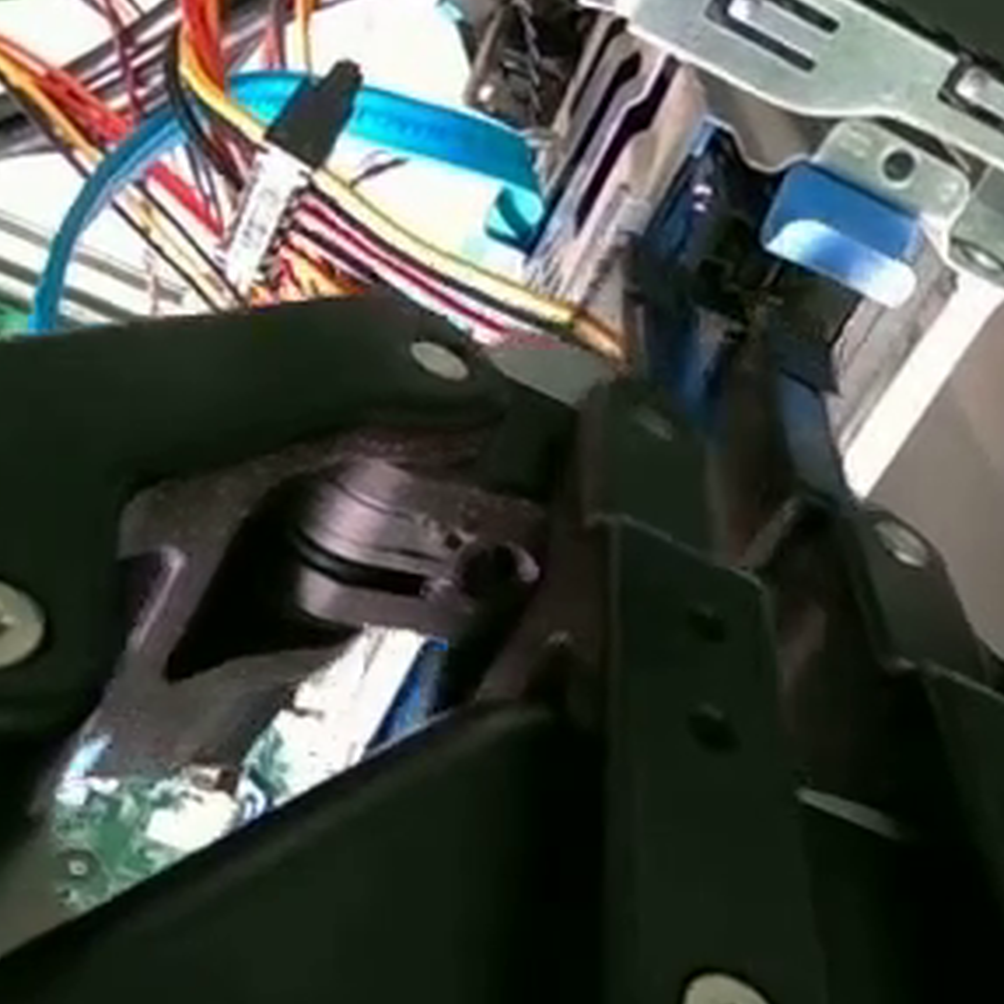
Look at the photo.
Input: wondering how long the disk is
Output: I make the disk about 1.7 centimetres.
